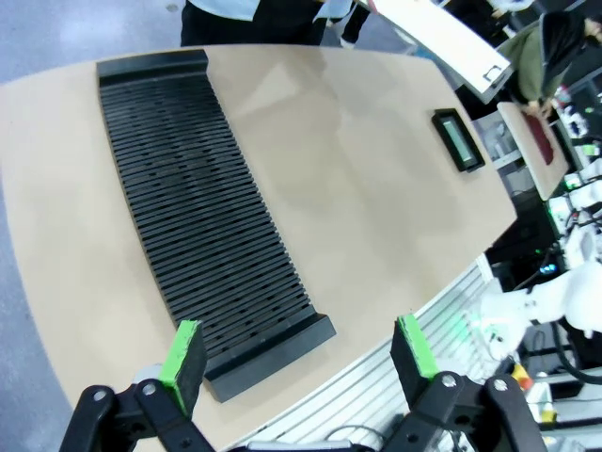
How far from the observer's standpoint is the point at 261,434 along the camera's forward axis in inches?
20.49

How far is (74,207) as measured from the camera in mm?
351

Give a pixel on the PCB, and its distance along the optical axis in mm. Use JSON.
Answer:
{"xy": [458, 140], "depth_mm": 859}

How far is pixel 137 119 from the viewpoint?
0.408 m

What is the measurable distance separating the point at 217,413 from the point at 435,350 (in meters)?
0.620

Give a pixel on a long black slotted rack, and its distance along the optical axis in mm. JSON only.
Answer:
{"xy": [198, 217], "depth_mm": 413}

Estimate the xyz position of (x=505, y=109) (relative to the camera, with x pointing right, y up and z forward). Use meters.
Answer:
(1.146, 0.679, 1.585)

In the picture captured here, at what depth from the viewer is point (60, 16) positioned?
1.211m

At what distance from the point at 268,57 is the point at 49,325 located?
0.576 meters

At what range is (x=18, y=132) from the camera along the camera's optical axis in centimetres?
33.0

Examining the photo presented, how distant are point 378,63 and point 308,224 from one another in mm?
535

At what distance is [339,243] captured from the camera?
54.0 centimetres

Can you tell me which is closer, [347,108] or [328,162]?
[328,162]

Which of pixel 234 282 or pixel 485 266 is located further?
pixel 485 266

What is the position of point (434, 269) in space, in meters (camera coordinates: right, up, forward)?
(0.266, -0.077, 0.643)

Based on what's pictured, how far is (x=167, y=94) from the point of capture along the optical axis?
17.38 inches

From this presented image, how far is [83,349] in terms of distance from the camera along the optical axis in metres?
0.309

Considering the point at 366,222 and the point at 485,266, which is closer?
the point at 366,222

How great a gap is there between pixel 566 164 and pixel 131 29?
312.8cm
